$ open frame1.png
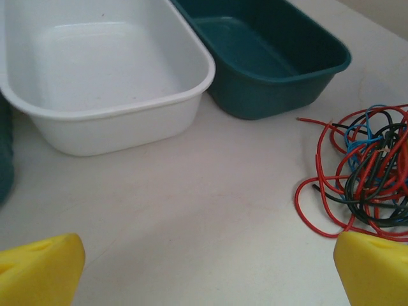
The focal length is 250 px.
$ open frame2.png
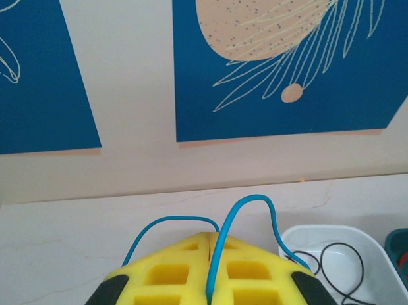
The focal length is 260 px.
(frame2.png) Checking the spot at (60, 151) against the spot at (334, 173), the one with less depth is the spot at (60, 151).
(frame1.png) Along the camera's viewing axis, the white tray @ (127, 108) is 6.8 inches out.
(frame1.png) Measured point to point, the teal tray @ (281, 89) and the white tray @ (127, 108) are 5.7 inches apart.
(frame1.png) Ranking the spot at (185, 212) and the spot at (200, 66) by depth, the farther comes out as the spot at (200, 66).
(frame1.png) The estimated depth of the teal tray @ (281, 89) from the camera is 9.3 inches.
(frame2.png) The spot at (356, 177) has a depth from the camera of 23.4 inches.
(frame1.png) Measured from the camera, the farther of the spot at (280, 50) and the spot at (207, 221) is the spot at (280, 50).
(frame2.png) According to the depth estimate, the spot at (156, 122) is 16.3 inches from the camera.
